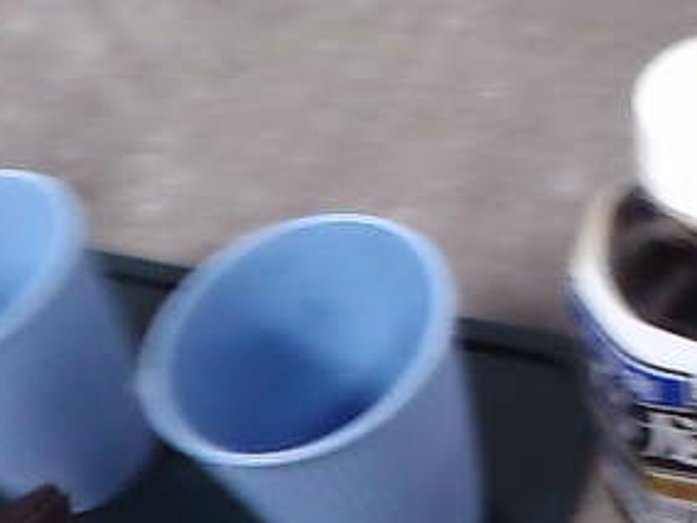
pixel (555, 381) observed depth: 387 millimetres
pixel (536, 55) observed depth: 511 millimetres
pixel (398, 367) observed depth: 346 millimetres
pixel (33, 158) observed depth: 561 millimetres
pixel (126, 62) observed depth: 596 millimetres
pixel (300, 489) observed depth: 283 millimetres
